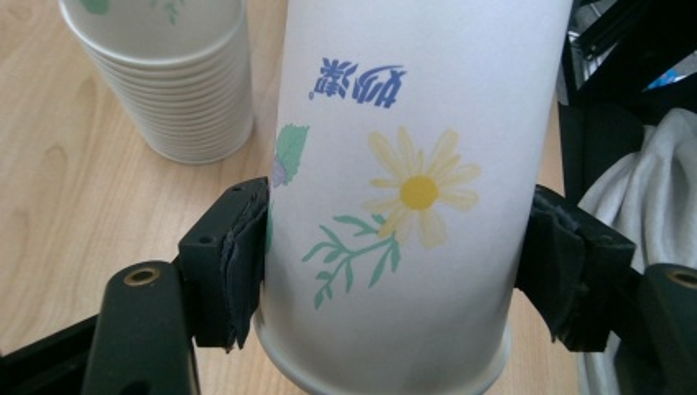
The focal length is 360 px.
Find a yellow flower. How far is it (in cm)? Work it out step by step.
Location: (424, 180)
Opposite edges: (371, 185), (473, 191)
Size in the image = √((473 − 371)² + (191 − 185)²) = 102 px
Physical size ≈ 1.9 cm
Distance from the camera = focal length × physical size / size in the image = 360 × 1.9 / 102 = 6.7 cm
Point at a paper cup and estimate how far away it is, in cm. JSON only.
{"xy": [416, 86], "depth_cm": 6.2}
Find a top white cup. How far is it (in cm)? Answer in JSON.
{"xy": [153, 33], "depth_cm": 13.0}
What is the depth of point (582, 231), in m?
0.075
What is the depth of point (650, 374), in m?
0.062
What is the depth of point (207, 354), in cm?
19.2
